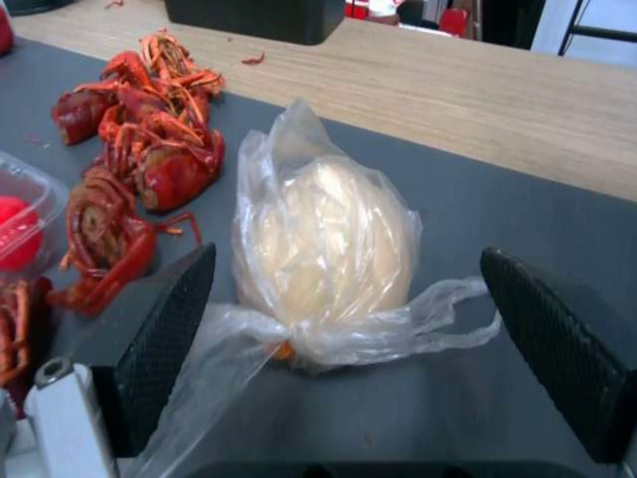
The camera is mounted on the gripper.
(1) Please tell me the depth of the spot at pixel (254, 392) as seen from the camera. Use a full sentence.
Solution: In this image, the depth of the spot at pixel (254, 392) is roughly 0.137 m.
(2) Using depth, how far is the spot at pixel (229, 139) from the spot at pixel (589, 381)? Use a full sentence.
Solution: From the spot at pixel (229, 139) to the spot at pixel (589, 381) it is 0.238 m.
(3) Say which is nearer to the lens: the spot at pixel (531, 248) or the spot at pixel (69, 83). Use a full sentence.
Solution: Measured from the camera, the closer of the spot at pixel (531, 248) and the spot at pixel (69, 83) is the spot at pixel (531, 248).
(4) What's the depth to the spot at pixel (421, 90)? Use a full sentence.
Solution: The z-distance from the camera to the spot at pixel (421, 90) is 0.314 m.
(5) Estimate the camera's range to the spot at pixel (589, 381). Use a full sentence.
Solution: The scene depth at the spot at pixel (589, 381) is 0.073 m.
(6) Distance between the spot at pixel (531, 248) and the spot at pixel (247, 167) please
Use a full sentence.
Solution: The actual distance between the spot at pixel (531, 248) and the spot at pixel (247, 167) is close to 0.165 m.
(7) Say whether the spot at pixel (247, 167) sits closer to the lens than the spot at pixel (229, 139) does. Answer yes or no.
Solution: Yes
